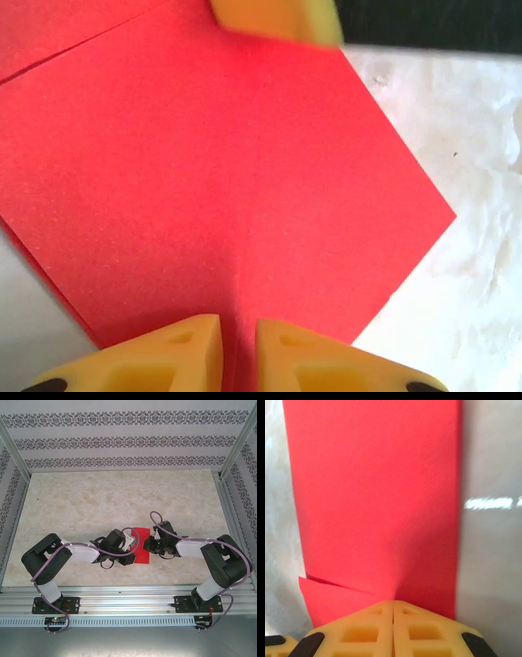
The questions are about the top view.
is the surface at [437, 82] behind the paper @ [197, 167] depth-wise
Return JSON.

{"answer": true}

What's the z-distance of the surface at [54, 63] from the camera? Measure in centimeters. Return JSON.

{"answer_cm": 8.1}

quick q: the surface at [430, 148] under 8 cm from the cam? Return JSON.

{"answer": false}

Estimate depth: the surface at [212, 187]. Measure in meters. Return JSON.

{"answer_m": 0.098}

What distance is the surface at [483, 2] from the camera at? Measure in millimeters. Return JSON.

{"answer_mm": 57}

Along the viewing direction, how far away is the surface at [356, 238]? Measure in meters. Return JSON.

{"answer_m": 0.120}

